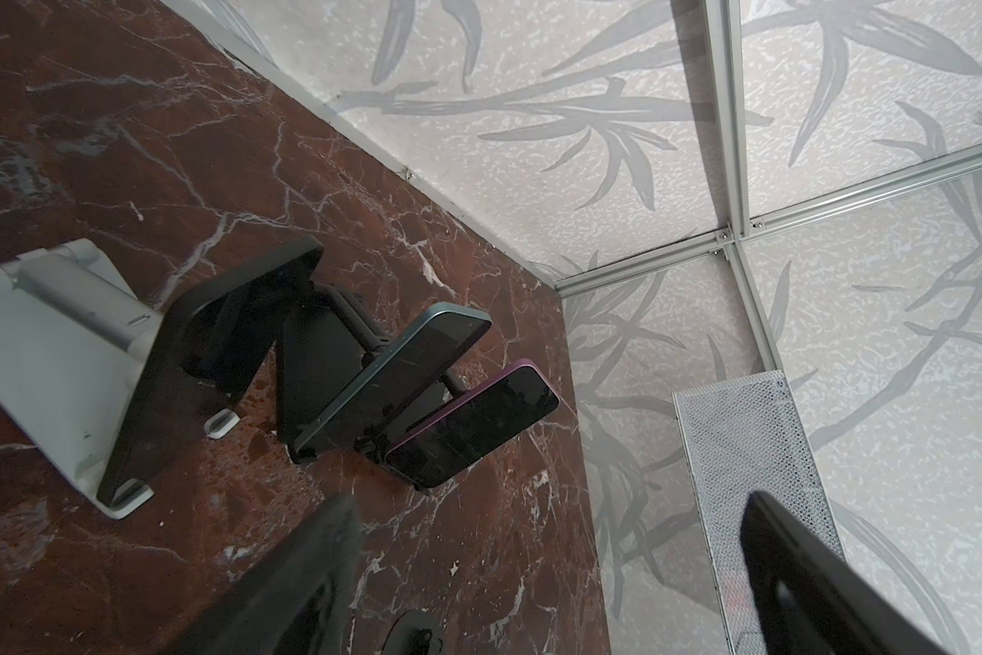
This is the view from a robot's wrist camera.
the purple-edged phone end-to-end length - 14.8 cm
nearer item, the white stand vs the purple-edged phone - The white stand
